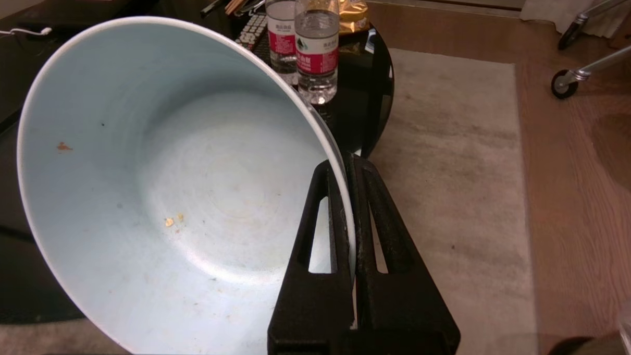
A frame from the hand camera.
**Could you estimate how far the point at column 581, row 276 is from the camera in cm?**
83.0 centimetres

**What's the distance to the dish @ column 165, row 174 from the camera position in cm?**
23.5 centimetres

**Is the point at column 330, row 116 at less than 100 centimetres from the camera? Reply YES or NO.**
YES

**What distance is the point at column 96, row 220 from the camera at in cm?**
21.4 centimetres

